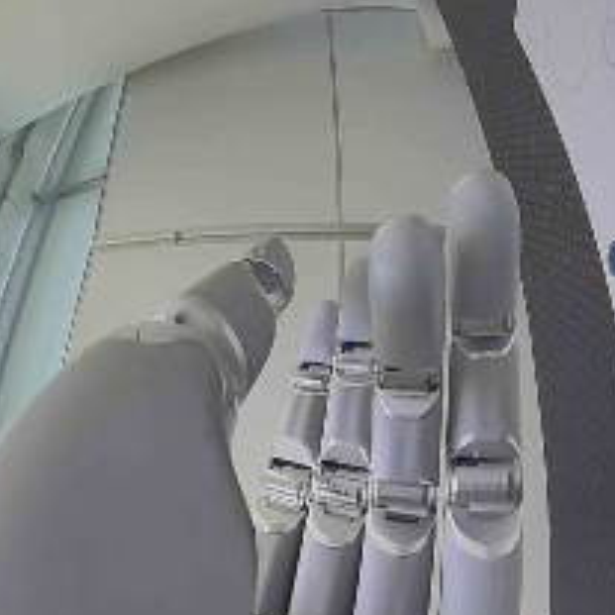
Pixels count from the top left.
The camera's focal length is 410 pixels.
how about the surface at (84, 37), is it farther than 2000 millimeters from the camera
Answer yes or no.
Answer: No
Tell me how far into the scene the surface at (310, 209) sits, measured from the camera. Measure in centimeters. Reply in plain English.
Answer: The z-distance from the camera to the surface at (310, 209) is 131.7 centimeters.
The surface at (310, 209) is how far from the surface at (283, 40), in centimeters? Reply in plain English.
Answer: Going straight from the surface at (283, 40) to the surface at (310, 209) covers 78.4 centimeters.
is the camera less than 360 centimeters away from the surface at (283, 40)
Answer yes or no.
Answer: Yes
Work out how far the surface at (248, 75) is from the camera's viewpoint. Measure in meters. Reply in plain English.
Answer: In this image, the depth of the surface at (248, 75) is roughly 1.634 meters.
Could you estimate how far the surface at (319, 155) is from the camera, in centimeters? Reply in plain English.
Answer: From the viewpoint of this photo, the surface at (319, 155) is 139.3 centimeters away.
